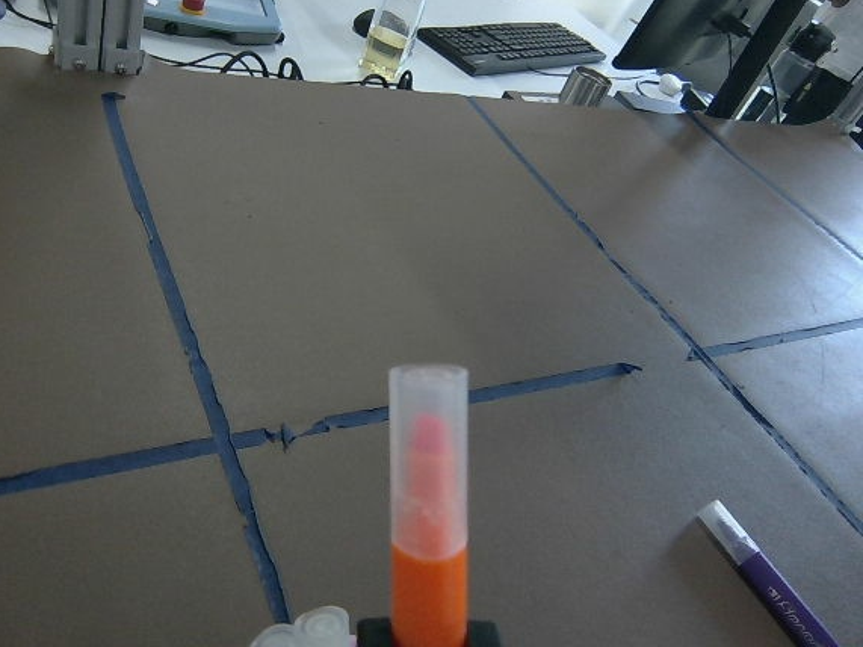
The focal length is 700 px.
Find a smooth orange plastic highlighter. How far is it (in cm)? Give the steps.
Location: (428, 393)
Edges: (392, 506), (466, 506)
Span in the image = 466 − 392 = 74 px
Real span ≈ 1.5 cm
Depth = focal length × real span / span in the image = 700 × 1.5 / 74 = 14.2 cm
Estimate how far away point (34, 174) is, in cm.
47.7
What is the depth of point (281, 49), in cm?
99.1
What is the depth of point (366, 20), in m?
1.145
